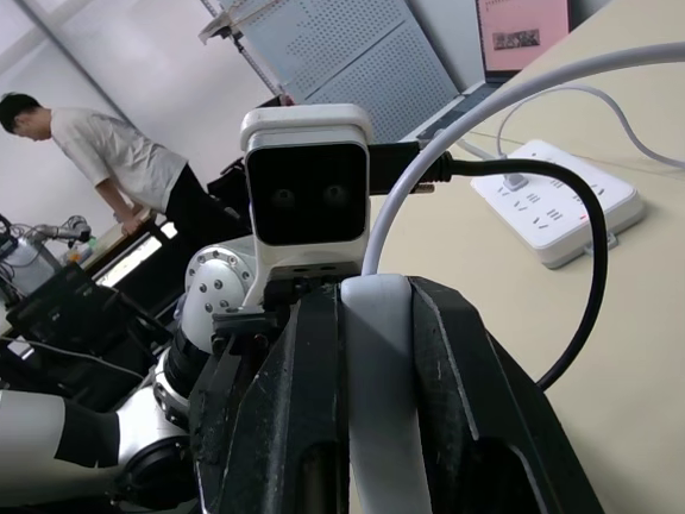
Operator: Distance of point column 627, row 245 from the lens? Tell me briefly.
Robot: Point column 627, row 245 sits about 358 millimetres away.
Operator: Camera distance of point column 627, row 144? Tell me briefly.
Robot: It's about 436 millimetres away.
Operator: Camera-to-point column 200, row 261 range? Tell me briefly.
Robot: I'd say 284 millimetres.
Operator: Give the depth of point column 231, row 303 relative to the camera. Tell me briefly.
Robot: 272 millimetres from the camera.
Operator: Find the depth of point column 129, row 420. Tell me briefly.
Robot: Estimated at 312 millimetres.
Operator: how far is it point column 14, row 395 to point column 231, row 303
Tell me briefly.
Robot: 154 millimetres or so.
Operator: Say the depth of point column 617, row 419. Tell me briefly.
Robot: 271 millimetres or so.
